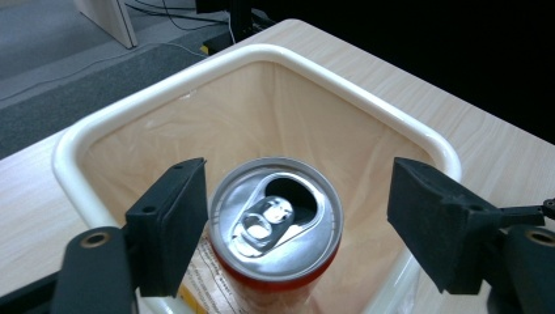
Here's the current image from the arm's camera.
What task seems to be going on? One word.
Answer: Disposal
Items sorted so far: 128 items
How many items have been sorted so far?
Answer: 128 items have been sorted so far.
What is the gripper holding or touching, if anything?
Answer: Nothing, its jaws are open
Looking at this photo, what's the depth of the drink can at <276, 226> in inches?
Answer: 4.4
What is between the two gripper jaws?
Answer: An opened drink can
